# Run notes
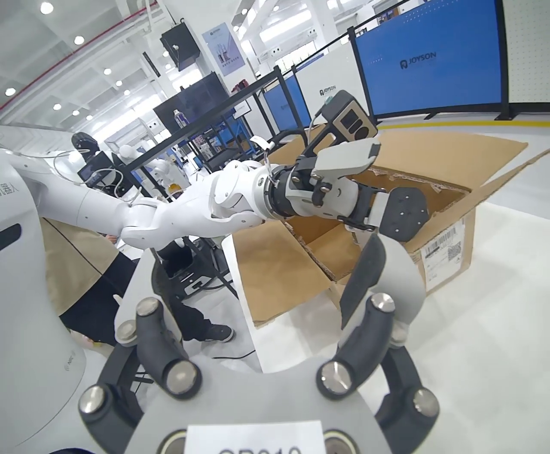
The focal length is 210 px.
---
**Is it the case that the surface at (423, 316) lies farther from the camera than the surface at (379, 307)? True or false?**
True.

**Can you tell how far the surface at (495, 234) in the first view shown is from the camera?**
0.366 m.

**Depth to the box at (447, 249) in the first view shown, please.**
0.308 m.

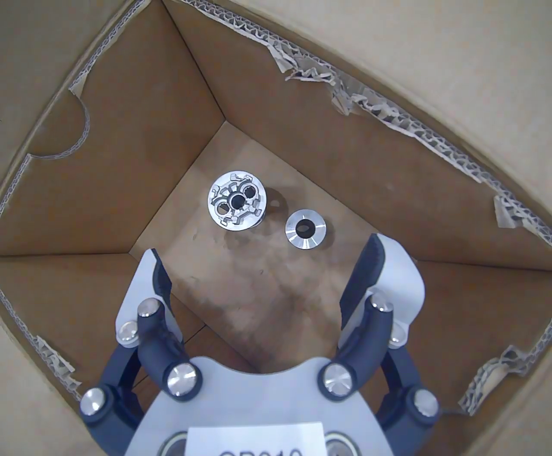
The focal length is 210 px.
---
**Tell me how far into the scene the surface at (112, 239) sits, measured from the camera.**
0.243 m.

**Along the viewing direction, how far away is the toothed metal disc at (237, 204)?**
0.209 m.

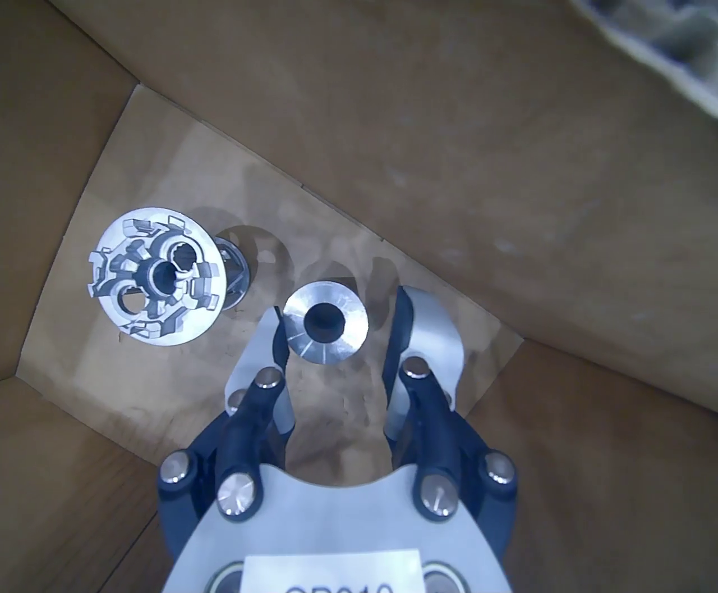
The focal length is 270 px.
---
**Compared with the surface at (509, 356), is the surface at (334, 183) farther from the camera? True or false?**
False.

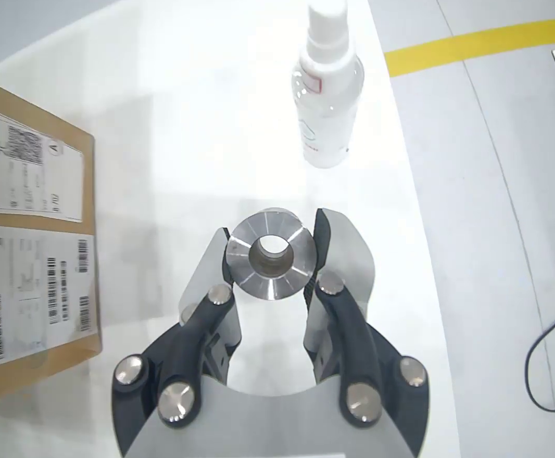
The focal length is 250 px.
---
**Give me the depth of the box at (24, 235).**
0.197 m.

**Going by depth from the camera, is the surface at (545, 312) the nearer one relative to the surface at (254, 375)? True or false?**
False.

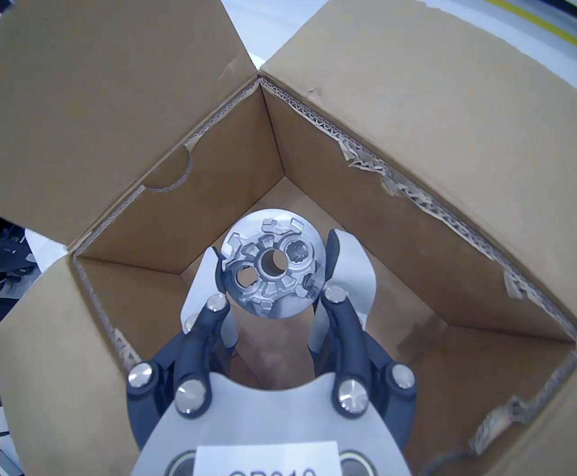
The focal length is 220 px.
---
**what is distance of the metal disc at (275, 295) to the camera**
0.119 m.

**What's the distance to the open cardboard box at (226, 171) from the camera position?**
0.248 m.

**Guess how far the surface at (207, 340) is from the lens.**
0.076 m.

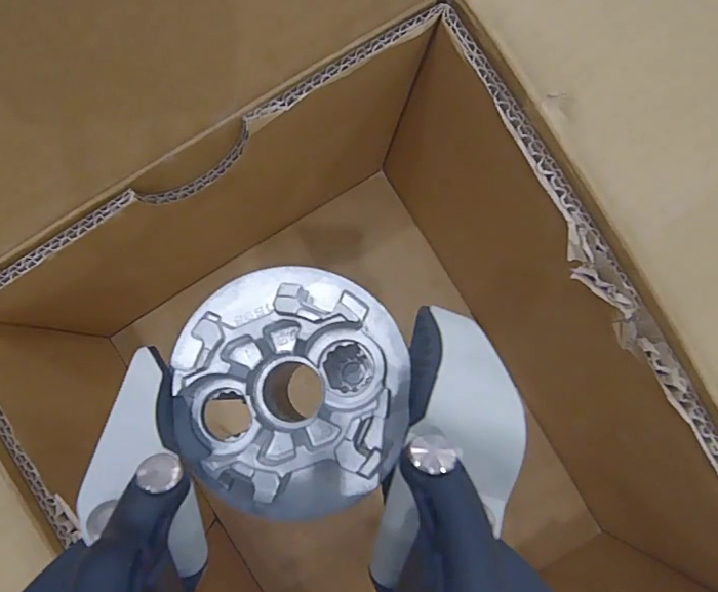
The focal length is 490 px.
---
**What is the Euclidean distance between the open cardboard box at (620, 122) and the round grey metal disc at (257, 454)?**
0.182 m.

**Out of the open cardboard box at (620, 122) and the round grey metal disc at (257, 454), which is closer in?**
The round grey metal disc.

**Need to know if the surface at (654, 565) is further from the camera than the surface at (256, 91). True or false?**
True.

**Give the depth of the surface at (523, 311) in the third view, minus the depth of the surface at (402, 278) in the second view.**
0.042 m.

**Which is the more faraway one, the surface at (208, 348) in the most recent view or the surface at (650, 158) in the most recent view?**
The surface at (650, 158) in the most recent view.

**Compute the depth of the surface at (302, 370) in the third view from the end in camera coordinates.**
0.224 m.

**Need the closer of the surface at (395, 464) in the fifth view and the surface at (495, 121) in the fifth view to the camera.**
The surface at (395, 464) in the fifth view.

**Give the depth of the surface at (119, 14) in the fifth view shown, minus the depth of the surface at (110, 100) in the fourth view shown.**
-0.151 m.

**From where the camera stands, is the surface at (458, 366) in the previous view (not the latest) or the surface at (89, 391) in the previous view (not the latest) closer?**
The surface at (89, 391) in the previous view (not the latest).

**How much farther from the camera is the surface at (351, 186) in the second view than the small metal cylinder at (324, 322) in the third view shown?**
0.075 m.

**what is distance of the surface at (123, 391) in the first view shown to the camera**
0.068 m.

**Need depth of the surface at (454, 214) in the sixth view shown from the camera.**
0.287 m.

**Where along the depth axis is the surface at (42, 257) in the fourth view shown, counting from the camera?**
0.213 m.

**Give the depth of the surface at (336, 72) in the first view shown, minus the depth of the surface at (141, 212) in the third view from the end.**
2.469 m.

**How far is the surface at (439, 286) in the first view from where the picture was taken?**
0.350 m.

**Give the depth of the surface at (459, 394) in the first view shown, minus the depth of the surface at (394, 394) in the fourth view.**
0.185 m.

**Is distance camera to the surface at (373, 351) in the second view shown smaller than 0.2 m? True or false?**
True.

